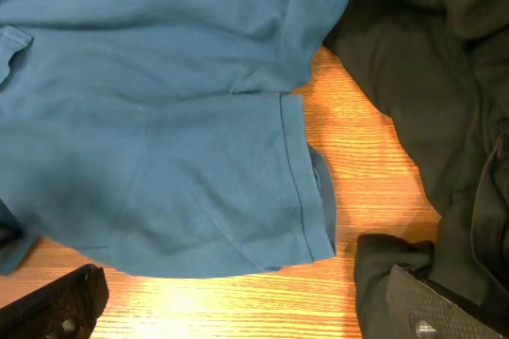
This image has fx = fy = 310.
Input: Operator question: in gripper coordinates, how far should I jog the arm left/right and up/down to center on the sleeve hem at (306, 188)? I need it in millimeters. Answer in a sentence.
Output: The sideways and vertical offset from the gripper's axis to the sleeve hem at (306, 188) is 49 mm to the right and 50 mm down.
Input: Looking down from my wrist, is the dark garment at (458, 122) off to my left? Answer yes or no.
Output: No.
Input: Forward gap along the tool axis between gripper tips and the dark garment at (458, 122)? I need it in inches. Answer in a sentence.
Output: The gripper's remaining advance to be level with the dark garment at (458, 122) is 6.6 in.
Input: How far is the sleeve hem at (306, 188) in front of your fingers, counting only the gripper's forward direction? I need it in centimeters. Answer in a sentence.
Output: Counting only the direction the gripper points, the sleeve hem at (306, 188) is ahead of the jaw tips by 15.3 cm.
